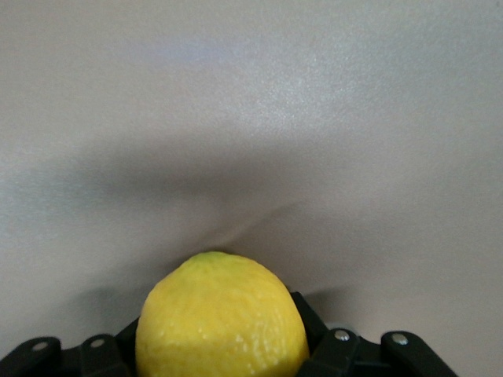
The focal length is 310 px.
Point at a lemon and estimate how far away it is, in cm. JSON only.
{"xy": [221, 317], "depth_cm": 10.6}
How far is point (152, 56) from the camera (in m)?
0.136
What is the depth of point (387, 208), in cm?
15.0
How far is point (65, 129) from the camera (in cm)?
14.0
